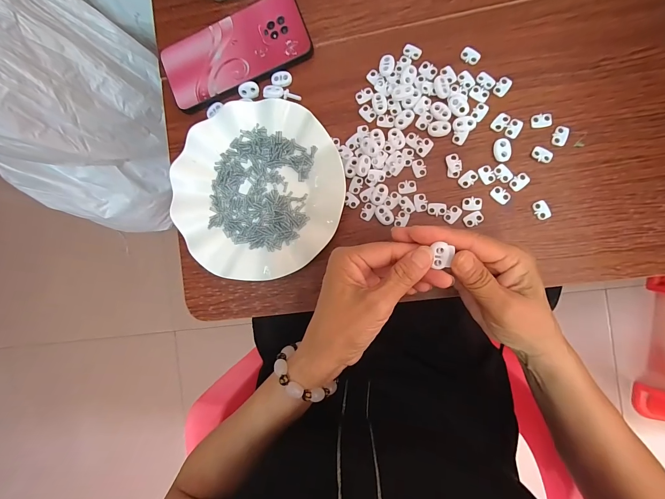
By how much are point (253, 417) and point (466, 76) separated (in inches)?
15.09

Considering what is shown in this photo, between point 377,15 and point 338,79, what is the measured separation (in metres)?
0.081

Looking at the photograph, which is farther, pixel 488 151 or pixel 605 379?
pixel 605 379

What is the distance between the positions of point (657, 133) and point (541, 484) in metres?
0.419

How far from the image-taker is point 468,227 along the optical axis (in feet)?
1.011

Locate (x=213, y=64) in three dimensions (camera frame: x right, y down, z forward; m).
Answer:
(-0.132, -0.206, 0.336)

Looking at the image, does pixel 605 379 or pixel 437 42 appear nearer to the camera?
pixel 437 42

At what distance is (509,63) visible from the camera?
1.005 ft

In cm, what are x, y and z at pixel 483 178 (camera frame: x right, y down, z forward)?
(15.4, -7.3, 30.7)

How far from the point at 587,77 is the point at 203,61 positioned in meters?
0.401

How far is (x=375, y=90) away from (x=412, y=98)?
0.131 feet

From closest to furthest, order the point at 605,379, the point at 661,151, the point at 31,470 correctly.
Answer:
the point at 661,151 → the point at 605,379 → the point at 31,470

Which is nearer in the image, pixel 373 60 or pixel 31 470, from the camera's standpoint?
pixel 373 60

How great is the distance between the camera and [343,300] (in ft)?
0.732

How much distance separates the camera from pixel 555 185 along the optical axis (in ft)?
0.987

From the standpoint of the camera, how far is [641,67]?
289 mm

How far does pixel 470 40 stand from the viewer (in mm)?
311

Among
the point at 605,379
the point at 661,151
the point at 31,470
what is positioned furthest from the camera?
the point at 31,470

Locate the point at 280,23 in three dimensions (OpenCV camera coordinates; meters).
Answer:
(-0.056, -0.245, 0.326)

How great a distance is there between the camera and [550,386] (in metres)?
0.254

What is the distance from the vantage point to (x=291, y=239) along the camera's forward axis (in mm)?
321

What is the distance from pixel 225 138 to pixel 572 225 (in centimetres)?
37.2

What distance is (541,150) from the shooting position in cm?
29.9
